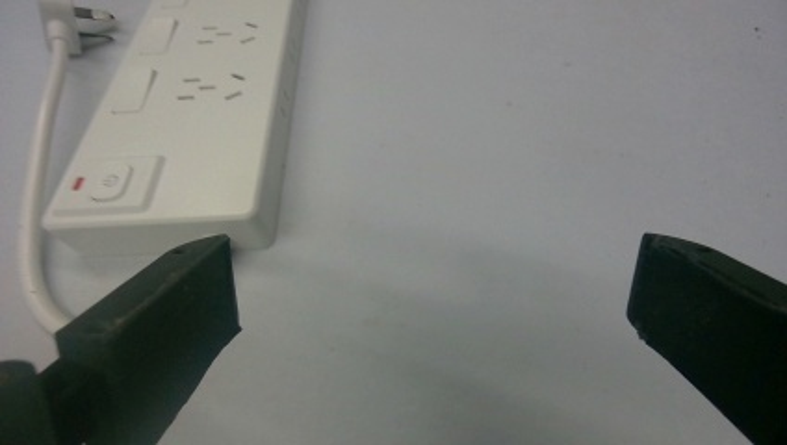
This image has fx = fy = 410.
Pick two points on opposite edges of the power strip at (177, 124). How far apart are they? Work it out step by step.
Physical size ~ 8.8 cm
Endpoints: (97, 113), (287, 139)
Apparent size = sqrt((287 - 97)**2 + (139 - 113)**2) = 192 px
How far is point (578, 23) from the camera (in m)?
0.26
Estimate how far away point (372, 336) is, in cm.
15.5
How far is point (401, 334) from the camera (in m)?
0.15
